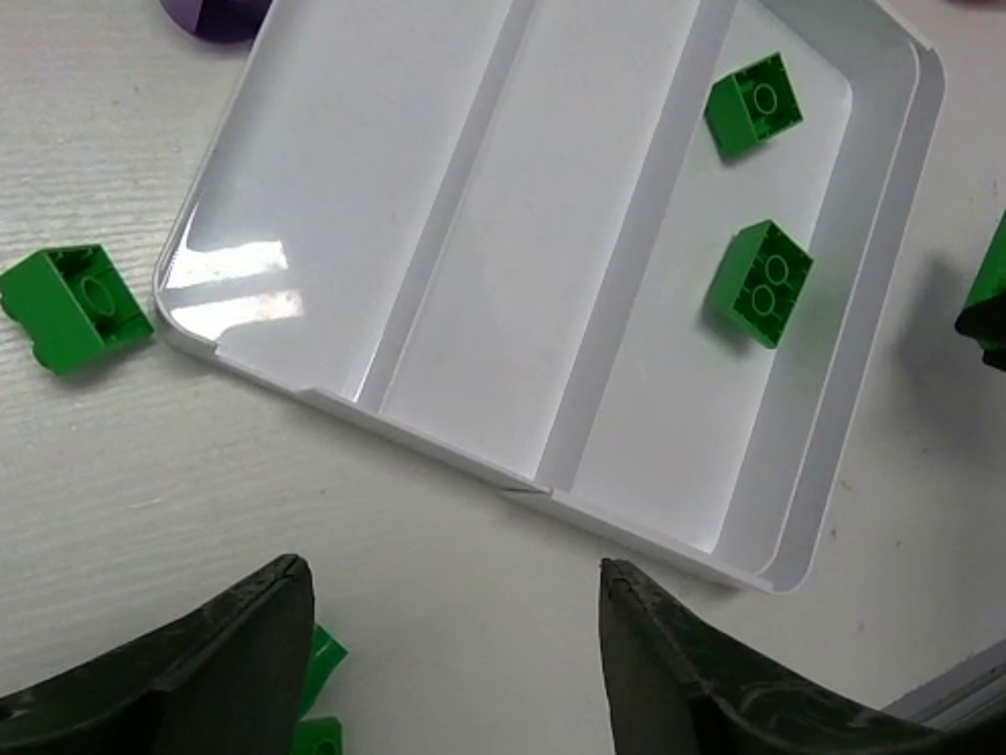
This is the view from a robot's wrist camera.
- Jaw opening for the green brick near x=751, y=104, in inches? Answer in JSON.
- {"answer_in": 1.6}
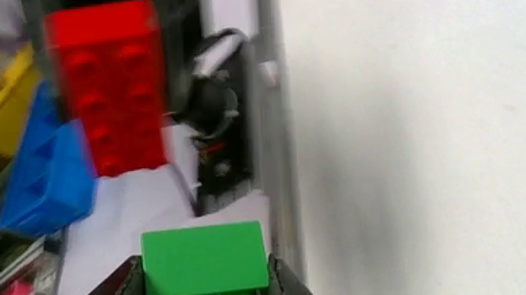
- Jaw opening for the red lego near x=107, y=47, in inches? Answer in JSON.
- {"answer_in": 1.3}
